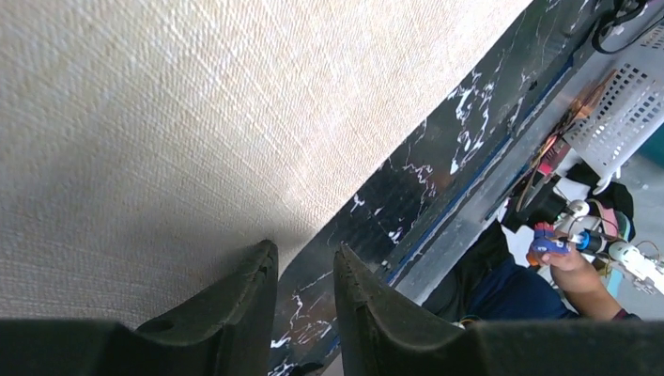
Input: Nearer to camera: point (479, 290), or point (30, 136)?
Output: point (30, 136)
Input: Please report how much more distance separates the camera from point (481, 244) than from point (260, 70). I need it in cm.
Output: 101.0
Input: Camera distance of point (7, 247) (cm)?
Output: 7.0
